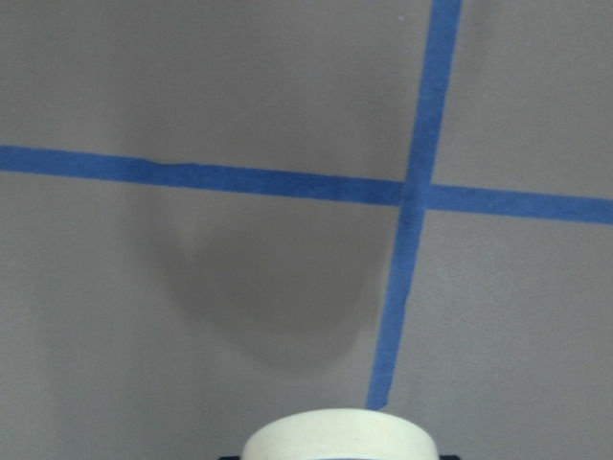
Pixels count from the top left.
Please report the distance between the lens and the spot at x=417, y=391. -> 0.20 metres
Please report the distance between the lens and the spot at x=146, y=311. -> 0.18 metres
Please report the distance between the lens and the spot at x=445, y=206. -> 0.17 metres
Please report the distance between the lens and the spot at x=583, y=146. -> 0.16 metres
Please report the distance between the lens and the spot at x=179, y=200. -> 0.17 metres
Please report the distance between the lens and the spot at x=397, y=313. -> 0.18 metres
